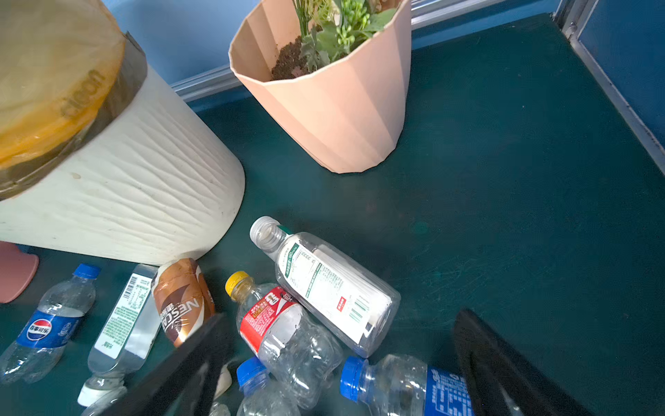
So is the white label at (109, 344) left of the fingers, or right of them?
left
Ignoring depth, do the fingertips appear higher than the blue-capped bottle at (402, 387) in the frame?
yes
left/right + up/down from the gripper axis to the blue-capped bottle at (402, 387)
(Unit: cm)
5.8 cm to the right, 13.2 cm down
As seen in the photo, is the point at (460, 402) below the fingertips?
yes
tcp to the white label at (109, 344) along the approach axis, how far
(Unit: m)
about 0.129 m
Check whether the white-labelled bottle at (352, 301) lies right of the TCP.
yes
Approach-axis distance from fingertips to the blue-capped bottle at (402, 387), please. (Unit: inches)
about 1.6 in
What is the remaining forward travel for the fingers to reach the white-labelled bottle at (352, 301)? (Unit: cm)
about 8.8 cm
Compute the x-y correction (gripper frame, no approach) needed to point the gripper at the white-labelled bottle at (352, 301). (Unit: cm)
1.9 cm to the right, 9.5 cm down
